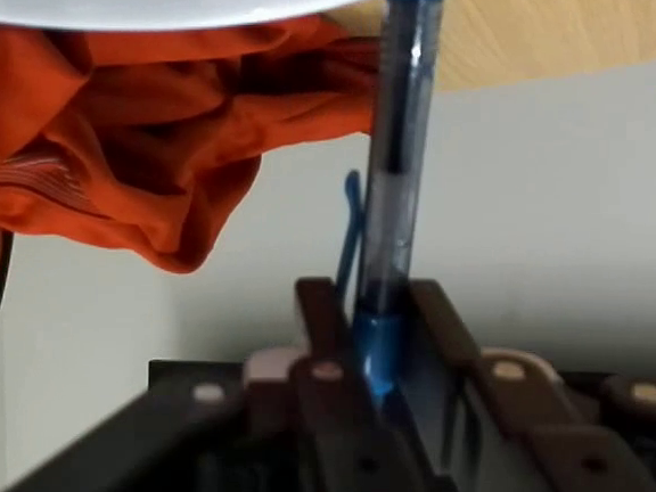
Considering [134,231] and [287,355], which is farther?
[134,231]

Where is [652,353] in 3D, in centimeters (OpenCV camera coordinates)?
(45.7, 15.4, 127.4)

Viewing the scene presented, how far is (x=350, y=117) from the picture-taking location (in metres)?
0.472

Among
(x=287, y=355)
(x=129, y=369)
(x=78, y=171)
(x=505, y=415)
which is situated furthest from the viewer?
(x=129, y=369)

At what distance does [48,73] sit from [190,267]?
0.504 ft

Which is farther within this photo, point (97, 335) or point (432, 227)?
point (97, 335)

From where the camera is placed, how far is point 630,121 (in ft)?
4.020

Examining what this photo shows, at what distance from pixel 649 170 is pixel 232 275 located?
663 millimetres

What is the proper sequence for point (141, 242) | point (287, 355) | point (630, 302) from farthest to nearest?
point (630, 302), point (141, 242), point (287, 355)

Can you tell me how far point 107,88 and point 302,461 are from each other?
0.293 metres

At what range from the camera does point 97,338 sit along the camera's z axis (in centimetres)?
158.0

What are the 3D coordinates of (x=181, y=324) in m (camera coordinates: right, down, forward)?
(-0.268, 0.143, 1.506)

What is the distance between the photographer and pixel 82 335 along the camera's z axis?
1.593 meters

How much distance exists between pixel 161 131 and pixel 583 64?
1.169ft

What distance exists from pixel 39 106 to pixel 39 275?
1400mm

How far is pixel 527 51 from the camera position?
1.926 feet

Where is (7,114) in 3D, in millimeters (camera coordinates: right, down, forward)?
(-111, -46, 278)

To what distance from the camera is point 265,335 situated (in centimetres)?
144.9

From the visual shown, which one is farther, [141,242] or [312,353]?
[141,242]

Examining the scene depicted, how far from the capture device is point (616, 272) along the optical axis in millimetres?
1270

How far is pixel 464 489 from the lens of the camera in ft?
0.438

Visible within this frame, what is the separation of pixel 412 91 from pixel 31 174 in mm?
261

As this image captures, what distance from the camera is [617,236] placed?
49.54 inches
